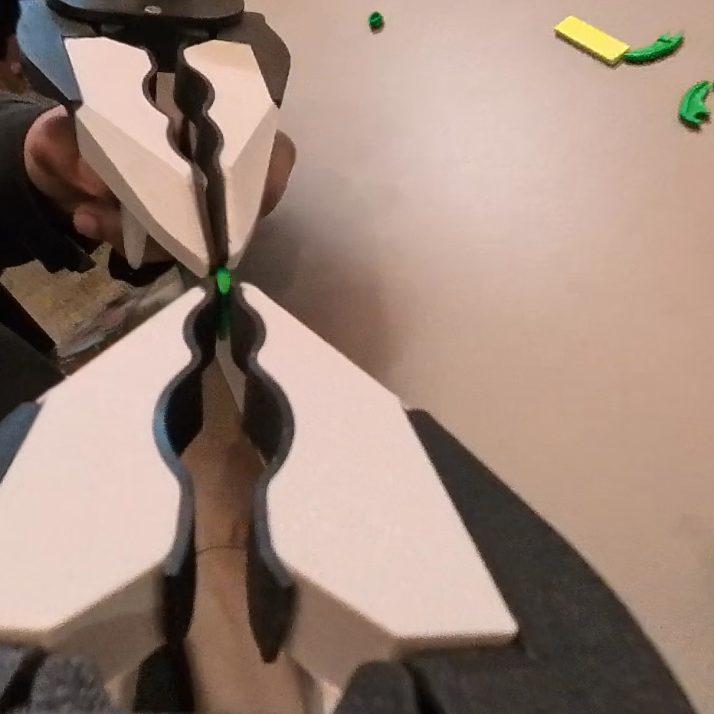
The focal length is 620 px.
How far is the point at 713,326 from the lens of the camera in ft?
0.708

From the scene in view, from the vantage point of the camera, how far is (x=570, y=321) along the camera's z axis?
230mm

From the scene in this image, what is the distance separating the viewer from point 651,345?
0.718ft

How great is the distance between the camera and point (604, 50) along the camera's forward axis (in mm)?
265

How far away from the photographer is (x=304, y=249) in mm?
278

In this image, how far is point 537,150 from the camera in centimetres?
26.1

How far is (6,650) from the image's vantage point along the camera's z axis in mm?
57

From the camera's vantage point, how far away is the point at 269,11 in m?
0.357

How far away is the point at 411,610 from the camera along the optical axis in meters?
0.070

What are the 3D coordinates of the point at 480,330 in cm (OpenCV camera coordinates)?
(4.0, -1.0, 23.8)
